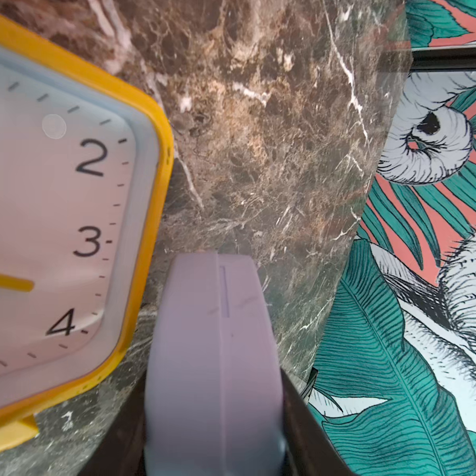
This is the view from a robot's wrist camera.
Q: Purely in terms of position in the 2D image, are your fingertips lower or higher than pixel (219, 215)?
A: lower
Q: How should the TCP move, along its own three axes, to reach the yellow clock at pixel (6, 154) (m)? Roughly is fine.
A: 0.05 metres left, 0.07 metres up, 0.01 metres forward
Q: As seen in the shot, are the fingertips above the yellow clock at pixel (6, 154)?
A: no
